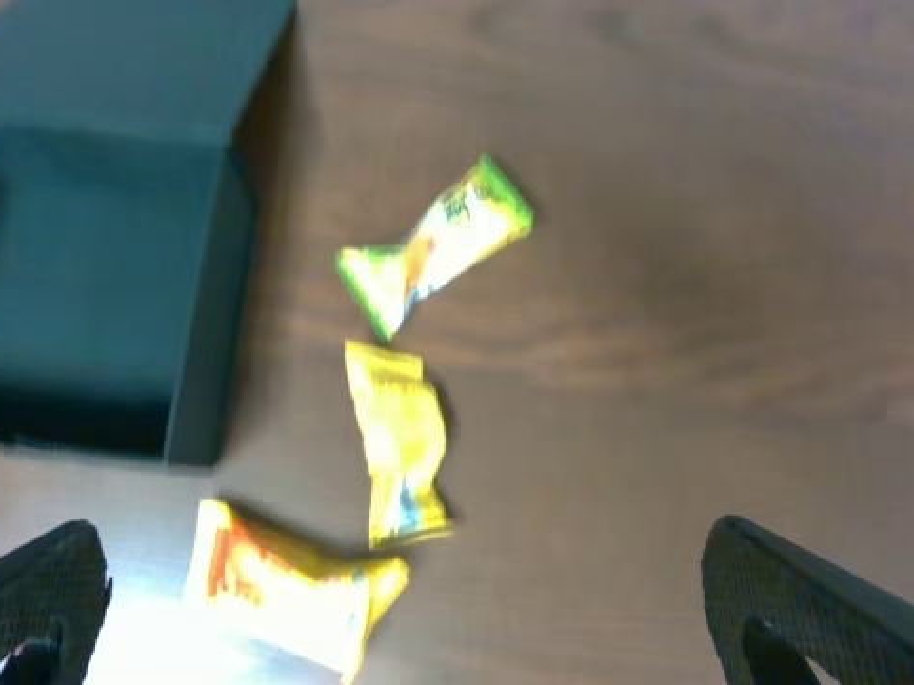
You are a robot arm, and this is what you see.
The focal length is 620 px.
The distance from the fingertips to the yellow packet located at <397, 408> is 25.8 cm.
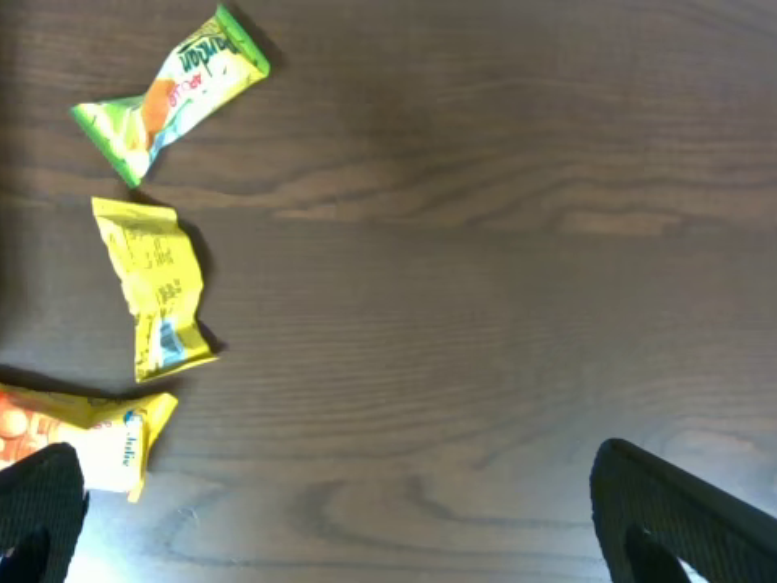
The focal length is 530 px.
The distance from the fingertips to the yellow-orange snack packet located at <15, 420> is 26.1 cm.
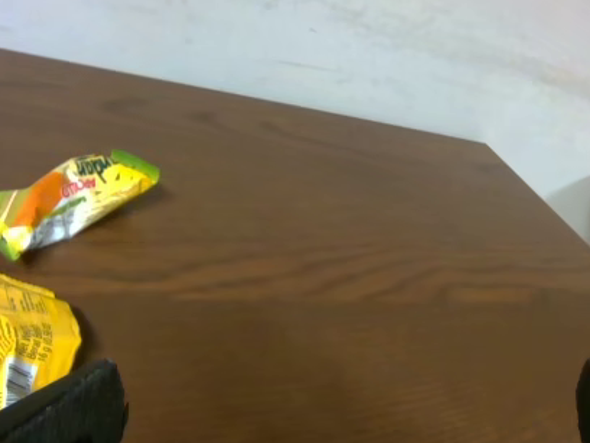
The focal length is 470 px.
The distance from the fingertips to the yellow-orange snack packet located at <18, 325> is 19.1 cm.
